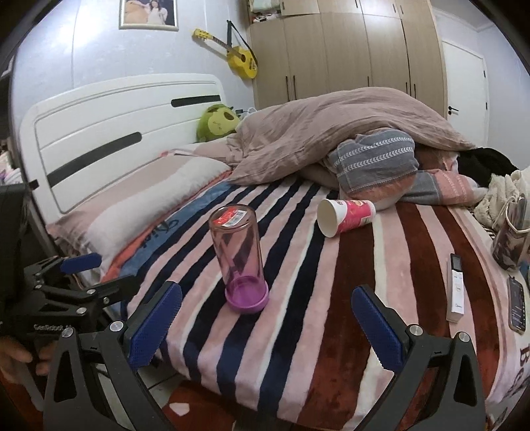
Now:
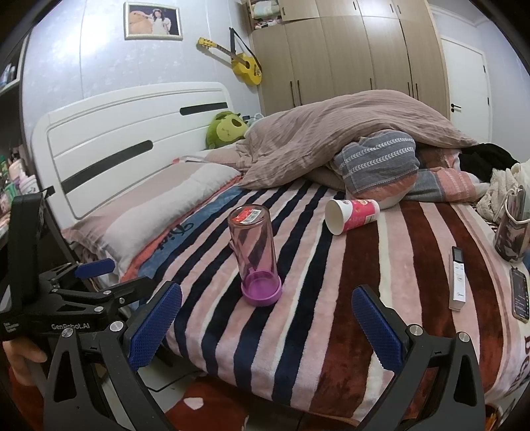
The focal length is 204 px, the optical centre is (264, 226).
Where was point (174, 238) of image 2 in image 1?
[157, 236]
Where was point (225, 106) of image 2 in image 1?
[218, 99]
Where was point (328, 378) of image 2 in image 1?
[317, 392]
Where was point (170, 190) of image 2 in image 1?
[156, 185]
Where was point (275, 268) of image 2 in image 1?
[261, 273]
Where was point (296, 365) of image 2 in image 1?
[283, 379]
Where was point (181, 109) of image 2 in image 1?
[172, 101]
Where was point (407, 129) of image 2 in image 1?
[406, 128]
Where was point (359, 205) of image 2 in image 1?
[354, 206]
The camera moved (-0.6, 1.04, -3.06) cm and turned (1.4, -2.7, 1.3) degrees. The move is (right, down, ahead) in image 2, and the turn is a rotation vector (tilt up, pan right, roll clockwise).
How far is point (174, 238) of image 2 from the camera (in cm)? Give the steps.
In image 1: (157, 236)
Lens distortion: too large to triangulate
Depth by eye ≈ 53.3 cm
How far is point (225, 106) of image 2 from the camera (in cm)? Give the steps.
In image 1: (218, 99)
Lens distortion: too large to triangulate
Depth by eye ≈ 140.0 cm
